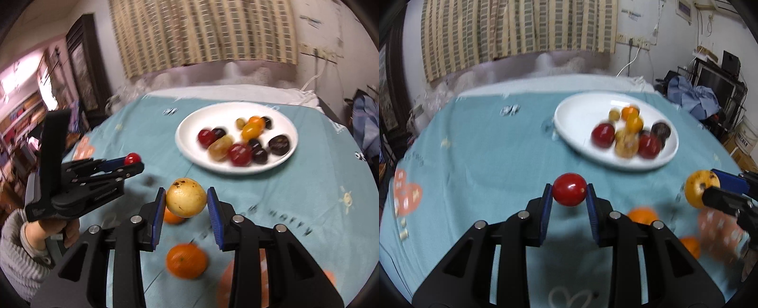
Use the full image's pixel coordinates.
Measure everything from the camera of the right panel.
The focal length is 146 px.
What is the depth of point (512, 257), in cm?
4.4
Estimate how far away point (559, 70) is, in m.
0.952
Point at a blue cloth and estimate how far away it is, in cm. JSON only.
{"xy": [486, 154], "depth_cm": 22.8}
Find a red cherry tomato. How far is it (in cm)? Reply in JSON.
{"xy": [569, 189], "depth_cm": 10.4}
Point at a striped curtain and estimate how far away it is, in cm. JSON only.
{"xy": [521, 31], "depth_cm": 60.7}
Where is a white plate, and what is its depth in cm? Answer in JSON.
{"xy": [576, 111], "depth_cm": 31.5}
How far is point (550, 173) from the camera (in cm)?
20.5
